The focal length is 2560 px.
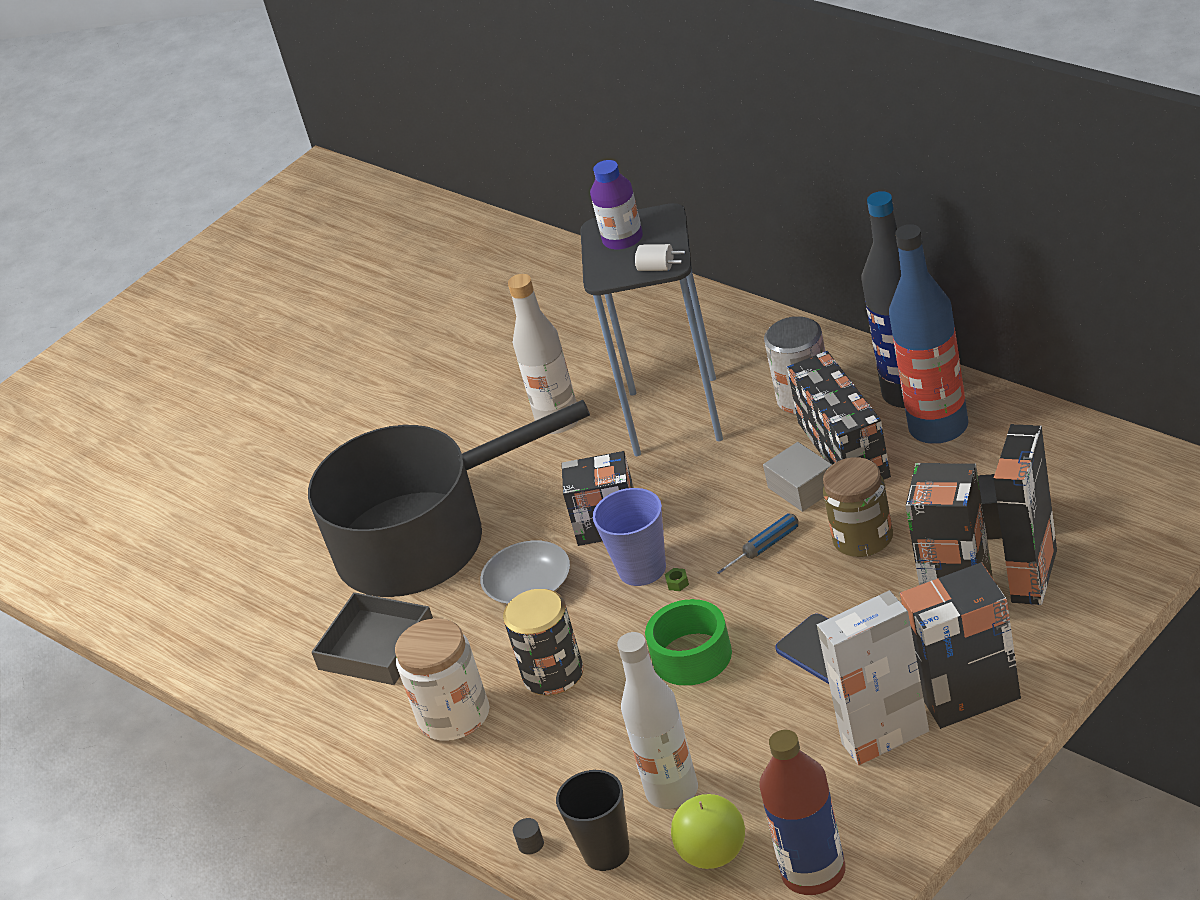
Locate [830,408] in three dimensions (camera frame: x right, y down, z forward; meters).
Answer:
(0.284, -0.051, 3.155)

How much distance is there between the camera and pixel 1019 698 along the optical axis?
285.1 cm

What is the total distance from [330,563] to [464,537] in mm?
193

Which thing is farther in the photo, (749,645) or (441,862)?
(441,862)

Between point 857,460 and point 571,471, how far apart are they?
362 mm

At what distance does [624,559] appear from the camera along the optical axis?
3.089 metres

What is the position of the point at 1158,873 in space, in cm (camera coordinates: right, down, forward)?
(76.0, 57.6, 348.9)

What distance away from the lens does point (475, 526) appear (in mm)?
3228

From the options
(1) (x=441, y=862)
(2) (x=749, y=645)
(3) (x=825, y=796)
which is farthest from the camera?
(1) (x=441, y=862)

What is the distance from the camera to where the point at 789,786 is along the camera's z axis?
260.9 centimetres

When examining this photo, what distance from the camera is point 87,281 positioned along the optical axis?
5.171 m

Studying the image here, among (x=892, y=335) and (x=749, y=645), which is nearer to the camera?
(x=749, y=645)

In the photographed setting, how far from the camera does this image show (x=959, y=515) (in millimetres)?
2853

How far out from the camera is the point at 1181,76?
4931mm

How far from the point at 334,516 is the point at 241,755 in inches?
34.44

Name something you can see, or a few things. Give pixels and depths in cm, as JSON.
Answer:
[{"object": "box", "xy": [873, 677], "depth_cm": 275.9}, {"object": "bottle", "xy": [655, 728], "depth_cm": 275.5}]

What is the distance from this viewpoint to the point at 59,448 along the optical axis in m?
3.584

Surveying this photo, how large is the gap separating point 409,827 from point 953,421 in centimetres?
85.5
